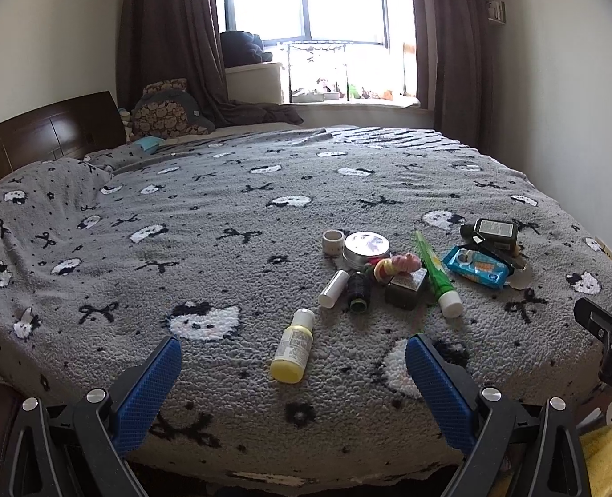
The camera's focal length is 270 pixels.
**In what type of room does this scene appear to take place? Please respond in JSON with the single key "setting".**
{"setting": "bedroom"}

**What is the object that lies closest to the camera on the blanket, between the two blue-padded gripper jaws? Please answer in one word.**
Bottle

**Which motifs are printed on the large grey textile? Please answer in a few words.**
White cat faces and dark bows

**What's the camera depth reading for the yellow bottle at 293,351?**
23.7 cm

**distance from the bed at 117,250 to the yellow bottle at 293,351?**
44.4 cm

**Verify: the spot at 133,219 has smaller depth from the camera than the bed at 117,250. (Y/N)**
N

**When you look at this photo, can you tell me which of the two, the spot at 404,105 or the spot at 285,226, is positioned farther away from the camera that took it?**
The spot at 404,105

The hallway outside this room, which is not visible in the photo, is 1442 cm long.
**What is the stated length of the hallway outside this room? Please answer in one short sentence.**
The hallway is stated to be 1442 cm long.

